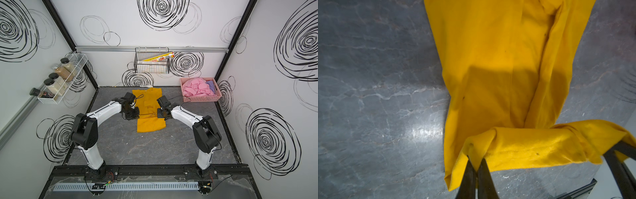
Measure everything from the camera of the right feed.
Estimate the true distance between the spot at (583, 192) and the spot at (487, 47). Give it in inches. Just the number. 29.6
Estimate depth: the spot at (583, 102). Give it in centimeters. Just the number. 26.2
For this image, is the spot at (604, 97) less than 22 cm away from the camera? no
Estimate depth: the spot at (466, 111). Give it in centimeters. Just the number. 14.9
